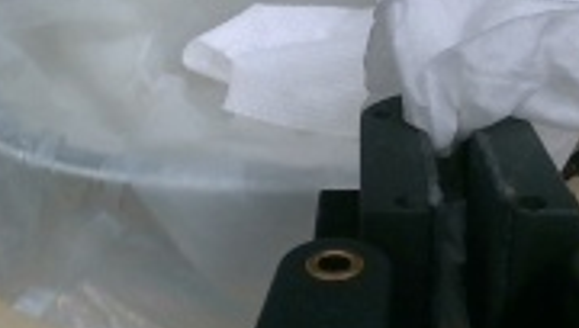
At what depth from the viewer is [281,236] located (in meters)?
0.180

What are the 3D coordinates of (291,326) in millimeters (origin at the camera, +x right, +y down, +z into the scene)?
(0, 15, 65)

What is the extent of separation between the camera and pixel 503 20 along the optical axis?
0.351 feet

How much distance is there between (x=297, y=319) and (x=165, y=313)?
0.678 ft

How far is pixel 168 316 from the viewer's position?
26.4cm

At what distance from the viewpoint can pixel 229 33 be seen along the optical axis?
32.0cm

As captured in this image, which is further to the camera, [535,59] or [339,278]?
[535,59]

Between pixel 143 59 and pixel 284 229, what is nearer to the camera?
pixel 284 229

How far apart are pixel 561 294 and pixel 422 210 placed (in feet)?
0.058

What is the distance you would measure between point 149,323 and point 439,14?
0.628ft

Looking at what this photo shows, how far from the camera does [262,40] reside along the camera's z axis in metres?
0.318

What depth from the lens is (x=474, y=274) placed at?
0.091 meters

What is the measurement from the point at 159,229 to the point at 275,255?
0.122ft

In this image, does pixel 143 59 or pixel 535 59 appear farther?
pixel 143 59

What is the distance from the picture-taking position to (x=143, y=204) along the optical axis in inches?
7.20

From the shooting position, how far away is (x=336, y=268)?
0.246 ft

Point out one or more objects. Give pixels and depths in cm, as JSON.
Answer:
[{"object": "tissue", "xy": [500, 43], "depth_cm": 10.1}]

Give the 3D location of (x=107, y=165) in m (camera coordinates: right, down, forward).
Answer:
(-0.045, 0.000, 0.183)
